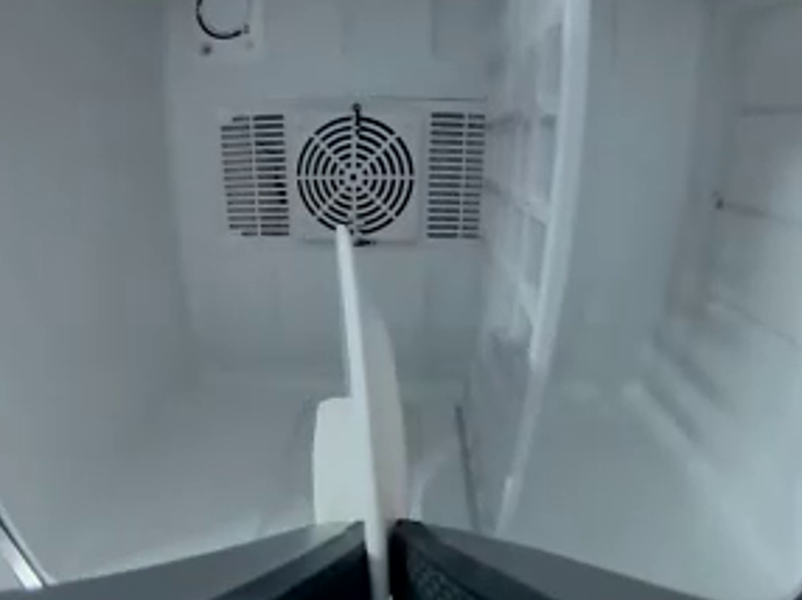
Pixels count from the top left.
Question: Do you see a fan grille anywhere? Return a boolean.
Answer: True

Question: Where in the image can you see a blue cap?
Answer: No blue cap visible.

